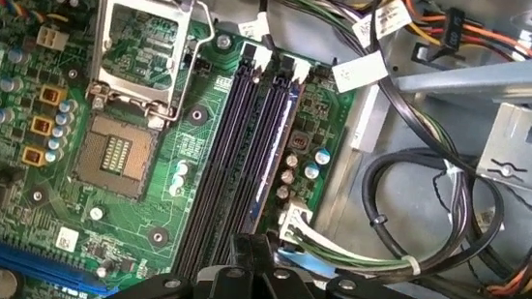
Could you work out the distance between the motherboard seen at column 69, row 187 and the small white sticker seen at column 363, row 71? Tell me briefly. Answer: It comes to 6.8 inches.
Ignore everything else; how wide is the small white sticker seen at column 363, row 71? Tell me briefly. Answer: Somewhere near 0.5 inches.
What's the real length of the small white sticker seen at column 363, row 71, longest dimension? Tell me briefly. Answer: Approximately 1.0 inches.
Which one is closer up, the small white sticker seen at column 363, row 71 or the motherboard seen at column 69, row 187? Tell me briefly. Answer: The small white sticker.
